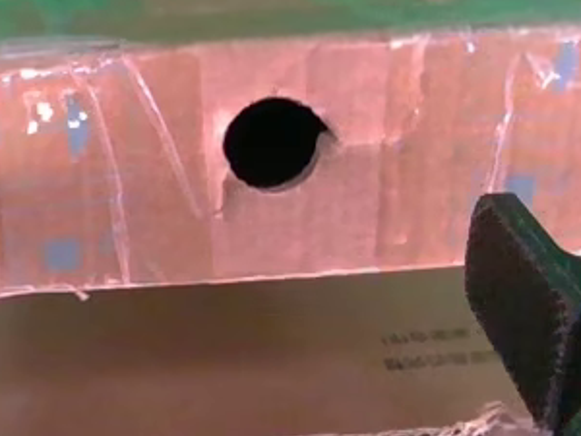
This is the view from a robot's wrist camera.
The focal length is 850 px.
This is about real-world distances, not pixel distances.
Q1. What distance separates pixel (22, 245) from pixel (469, 92)?
A1. 8.7 cm

Q2. I want to know how far pixel (64, 146) is from the camera.
A2. 14.6 cm

Q3. Find the depth of the box at (99, 146). (Use "skip" if it's out of view.)
A3. 14.8 cm

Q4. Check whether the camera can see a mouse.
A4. Nope

